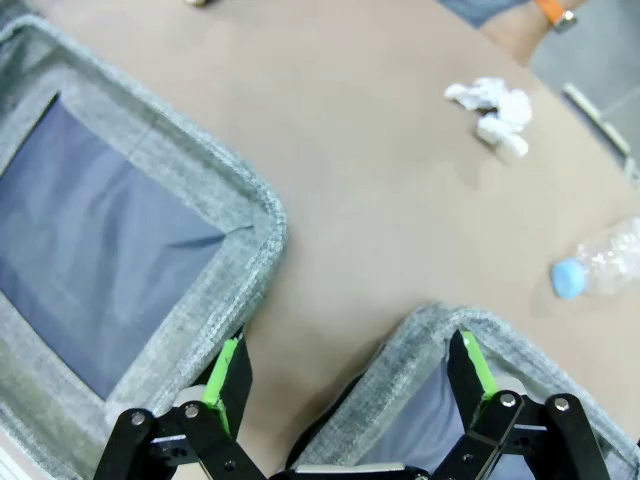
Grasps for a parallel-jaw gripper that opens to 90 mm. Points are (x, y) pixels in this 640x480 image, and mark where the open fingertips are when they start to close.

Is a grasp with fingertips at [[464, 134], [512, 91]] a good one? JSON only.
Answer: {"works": true}

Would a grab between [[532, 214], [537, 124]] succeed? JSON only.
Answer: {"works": false, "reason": "misses"}

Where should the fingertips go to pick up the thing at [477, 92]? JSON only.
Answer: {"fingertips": [[473, 80], [497, 172]]}

